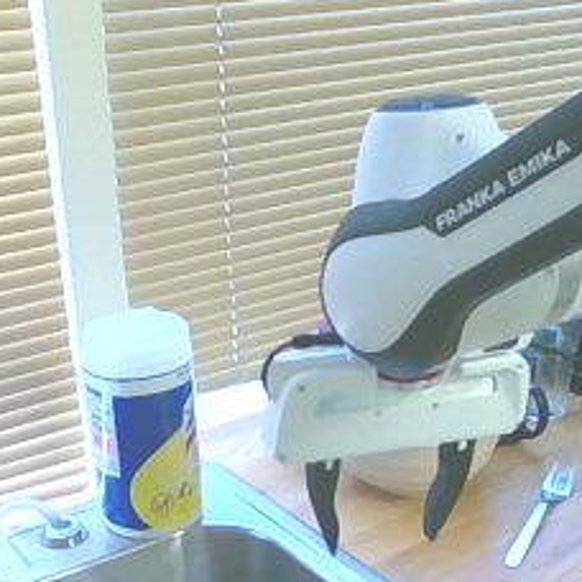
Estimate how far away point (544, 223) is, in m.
0.464
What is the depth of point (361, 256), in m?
0.548
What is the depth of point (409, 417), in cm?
73.9
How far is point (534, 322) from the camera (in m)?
0.585
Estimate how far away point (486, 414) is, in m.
0.756
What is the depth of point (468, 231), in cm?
49.6
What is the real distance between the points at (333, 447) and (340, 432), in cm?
1.3
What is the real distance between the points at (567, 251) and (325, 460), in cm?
31.2
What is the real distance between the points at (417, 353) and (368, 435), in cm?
19.9
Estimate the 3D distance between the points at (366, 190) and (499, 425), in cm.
22.5
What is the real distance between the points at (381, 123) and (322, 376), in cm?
17.5
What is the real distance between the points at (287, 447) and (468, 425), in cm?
14.3
